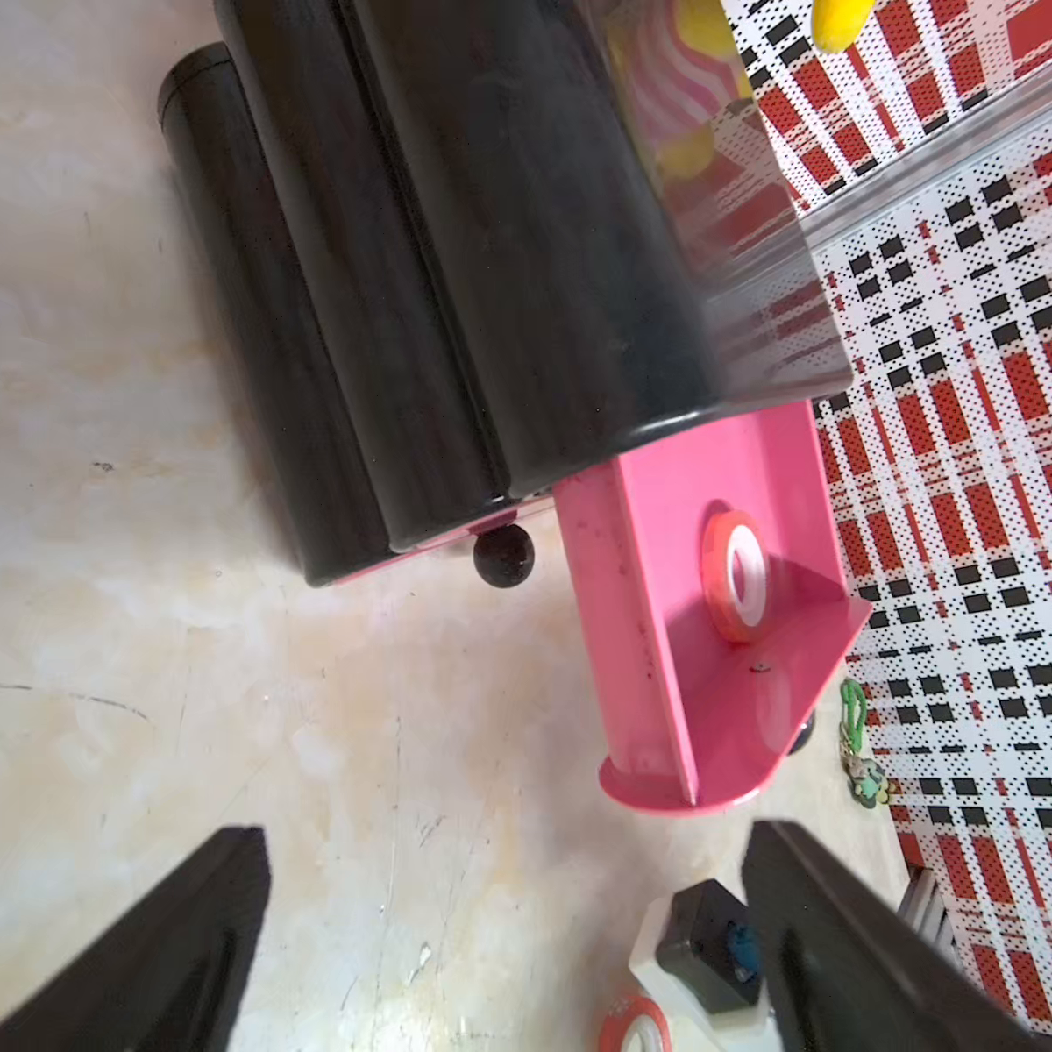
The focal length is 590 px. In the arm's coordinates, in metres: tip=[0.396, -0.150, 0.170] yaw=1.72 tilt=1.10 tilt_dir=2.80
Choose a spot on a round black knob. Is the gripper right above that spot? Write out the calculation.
Round black knob: pixel (505, 557)
Where the gripper would land: (188, 835)
Offset right in the picture ≈ 0.108 m
Offset up in the picture ≈ 0.110 m
Picture right, in the arm's axes = (cos(yaw), sin(yaw)) = (cos(1.72), sin(1.72)) = (-0.149, 0.989)
Picture up, in the arm's axes = (-sin(yaw), cos(yaw)) = (-0.989, -0.149)
Move = offset right × picture right + offset up × picture up = 0.108 × (-0.149, 0.989) + 0.110 × (-0.989, -0.149) = (-0.125, 0.090) m
Target = tip + move = (0.396, -0.150) + (-0.125, 0.090) = (0.271, -0.060) m
Length of the move = √((-0.125)² + 0.090²) = 0.154 m
Lined up (within 0.02 m)? 0.154 ≥ 0.02, so no
